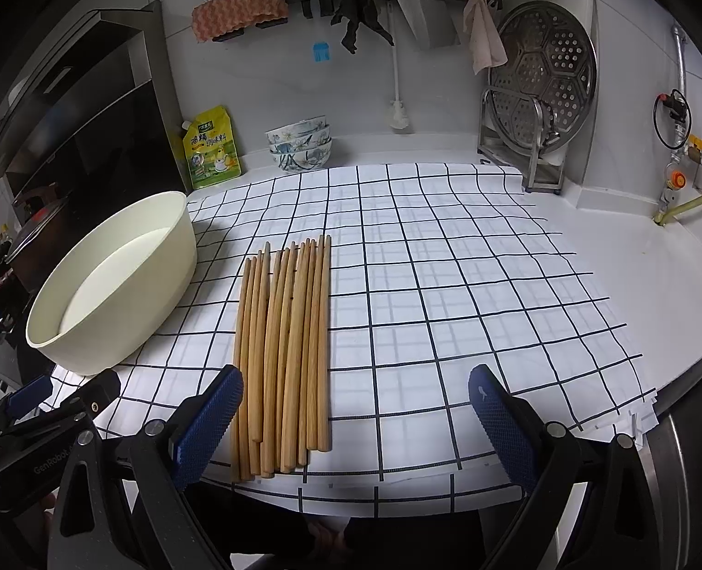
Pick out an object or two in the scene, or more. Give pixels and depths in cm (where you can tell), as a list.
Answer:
- black grid (424,282): 26.0 cm
- yellow seasoning pouch (210,149): 52.1 cm
- rack (543,79)

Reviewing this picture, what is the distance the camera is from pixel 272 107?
49.5cm

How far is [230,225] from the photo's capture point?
38.9 cm

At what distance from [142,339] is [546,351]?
14.46 inches

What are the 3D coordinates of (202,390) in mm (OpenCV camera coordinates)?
(-120, 83, 193)

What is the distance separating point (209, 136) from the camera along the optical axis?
1.673 feet

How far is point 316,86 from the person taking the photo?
0.471 m

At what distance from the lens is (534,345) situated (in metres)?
0.191

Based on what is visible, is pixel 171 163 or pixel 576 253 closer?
pixel 576 253

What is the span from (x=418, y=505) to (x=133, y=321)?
272 millimetres

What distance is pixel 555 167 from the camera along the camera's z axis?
38.0 cm

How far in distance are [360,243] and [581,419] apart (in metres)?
0.276

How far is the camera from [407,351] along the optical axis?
0.206 metres

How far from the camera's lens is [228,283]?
0.287 m

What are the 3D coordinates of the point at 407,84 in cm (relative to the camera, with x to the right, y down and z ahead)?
(11.4, -41.5, 46.6)

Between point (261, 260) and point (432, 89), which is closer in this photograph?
point (261, 260)

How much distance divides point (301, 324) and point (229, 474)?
0.133 metres

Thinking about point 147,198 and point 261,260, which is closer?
point 261,260
